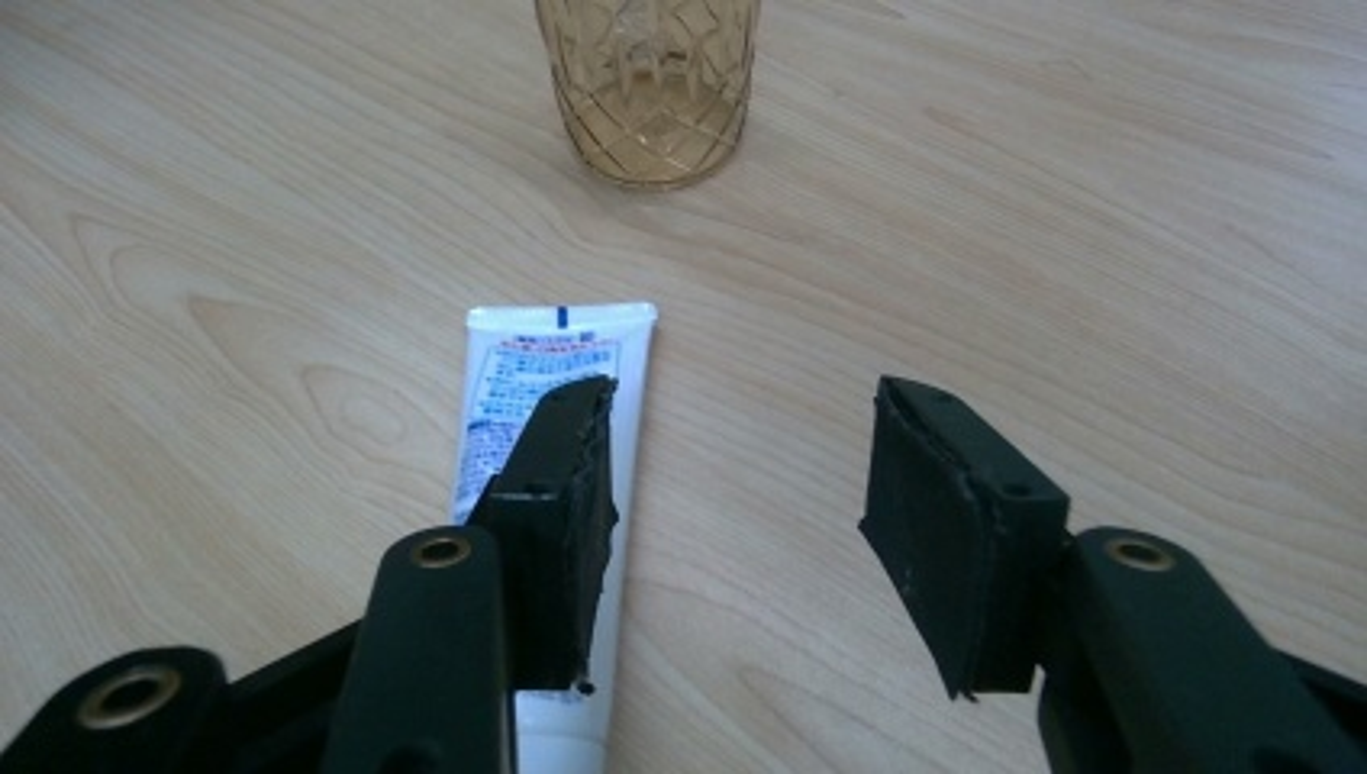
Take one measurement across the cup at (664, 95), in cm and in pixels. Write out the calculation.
Actual span ≈ 6.7 cm
Edges: (556, 95), (746, 95)
Span in the image = 746 − 556 = 190 px
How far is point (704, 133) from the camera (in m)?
0.249
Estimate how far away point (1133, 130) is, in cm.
27.5
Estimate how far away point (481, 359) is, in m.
0.220
